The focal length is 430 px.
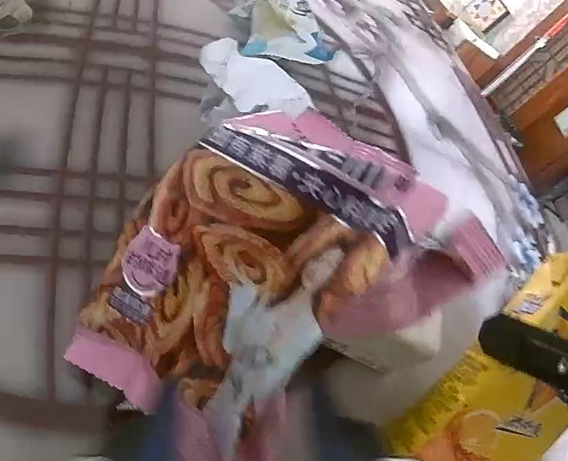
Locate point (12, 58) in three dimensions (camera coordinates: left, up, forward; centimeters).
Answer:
(14.8, 10.3, 19.1)

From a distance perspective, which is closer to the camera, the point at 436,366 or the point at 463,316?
the point at 436,366

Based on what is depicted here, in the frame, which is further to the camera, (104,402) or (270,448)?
(104,402)

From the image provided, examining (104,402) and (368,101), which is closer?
(104,402)

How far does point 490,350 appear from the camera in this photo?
5.78 inches

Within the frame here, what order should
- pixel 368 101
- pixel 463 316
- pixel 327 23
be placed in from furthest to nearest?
1. pixel 327 23
2. pixel 368 101
3. pixel 463 316

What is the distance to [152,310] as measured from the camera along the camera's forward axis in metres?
0.118

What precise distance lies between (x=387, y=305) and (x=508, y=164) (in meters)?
0.398

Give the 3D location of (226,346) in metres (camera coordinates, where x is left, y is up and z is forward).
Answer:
(0.015, -0.030, 0.107)

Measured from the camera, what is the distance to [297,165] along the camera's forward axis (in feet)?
0.382

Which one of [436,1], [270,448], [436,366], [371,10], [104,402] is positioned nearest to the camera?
[270,448]

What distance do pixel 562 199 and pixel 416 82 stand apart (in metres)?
2.557

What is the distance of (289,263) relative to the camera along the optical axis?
109 millimetres

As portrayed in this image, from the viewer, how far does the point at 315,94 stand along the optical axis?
30.0cm

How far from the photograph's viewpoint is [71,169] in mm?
177

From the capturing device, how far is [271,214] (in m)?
0.113

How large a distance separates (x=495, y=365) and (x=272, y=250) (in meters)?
0.105

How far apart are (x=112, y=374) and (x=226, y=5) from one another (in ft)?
0.986

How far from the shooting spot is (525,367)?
0.134 m

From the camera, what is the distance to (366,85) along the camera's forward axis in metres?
0.348

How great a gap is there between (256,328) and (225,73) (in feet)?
0.412

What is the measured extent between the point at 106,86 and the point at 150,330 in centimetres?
15.5

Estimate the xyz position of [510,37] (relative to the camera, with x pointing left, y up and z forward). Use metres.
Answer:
(-1.506, 1.310, 2.331)
